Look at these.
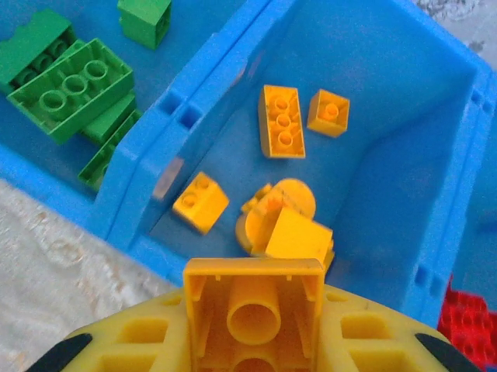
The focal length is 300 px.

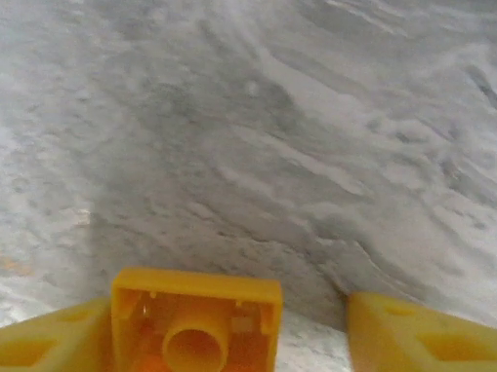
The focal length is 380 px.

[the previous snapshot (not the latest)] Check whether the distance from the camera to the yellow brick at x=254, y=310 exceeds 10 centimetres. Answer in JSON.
{"result": false}
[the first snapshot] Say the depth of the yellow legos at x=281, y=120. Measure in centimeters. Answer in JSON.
{"result_cm": 26.3}
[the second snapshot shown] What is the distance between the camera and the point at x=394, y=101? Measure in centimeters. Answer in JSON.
{"result_cm": 8.1}
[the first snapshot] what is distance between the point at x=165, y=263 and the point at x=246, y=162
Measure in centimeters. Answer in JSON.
{"result_cm": 11.9}
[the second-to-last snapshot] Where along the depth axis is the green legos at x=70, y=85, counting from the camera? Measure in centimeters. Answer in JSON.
{"result_cm": 18.5}
